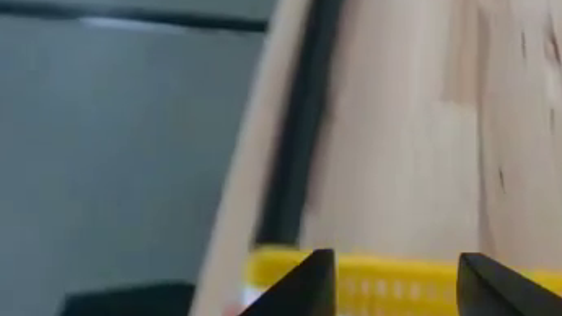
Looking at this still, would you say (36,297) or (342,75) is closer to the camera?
(342,75)

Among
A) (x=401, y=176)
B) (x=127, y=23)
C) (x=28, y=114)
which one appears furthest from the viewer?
(x=127, y=23)

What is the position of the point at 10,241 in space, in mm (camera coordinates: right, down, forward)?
(-626, 199, 1321)

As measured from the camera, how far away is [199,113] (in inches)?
57.68

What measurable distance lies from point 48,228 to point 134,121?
0.346 metres

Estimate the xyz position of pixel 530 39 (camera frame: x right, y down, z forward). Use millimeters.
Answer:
(168, -80, 341)

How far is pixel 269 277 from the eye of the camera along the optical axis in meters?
0.214

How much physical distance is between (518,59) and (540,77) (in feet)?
0.063

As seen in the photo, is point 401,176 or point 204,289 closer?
point 204,289

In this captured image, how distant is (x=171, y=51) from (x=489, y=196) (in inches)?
56.49

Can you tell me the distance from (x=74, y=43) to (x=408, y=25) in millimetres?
1510

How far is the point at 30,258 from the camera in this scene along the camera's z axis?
128.8cm

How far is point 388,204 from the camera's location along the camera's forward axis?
285mm

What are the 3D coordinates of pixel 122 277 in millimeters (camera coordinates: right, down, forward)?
(-348, 270, 1227)

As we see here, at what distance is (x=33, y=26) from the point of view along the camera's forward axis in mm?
1739

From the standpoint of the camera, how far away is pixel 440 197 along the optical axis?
0.283 m

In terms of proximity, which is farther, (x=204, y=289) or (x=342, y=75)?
(x=342, y=75)

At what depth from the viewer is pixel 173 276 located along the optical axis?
121.1 cm

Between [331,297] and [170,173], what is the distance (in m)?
1.311

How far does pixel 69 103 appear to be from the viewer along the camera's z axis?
60.74 inches

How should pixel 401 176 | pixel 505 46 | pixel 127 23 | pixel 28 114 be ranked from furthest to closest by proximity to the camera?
1. pixel 127 23
2. pixel 28 114
3. pixel 505 46
4. pixel 401 176

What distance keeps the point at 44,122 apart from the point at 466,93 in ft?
4.611

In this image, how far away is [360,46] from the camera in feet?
1.165
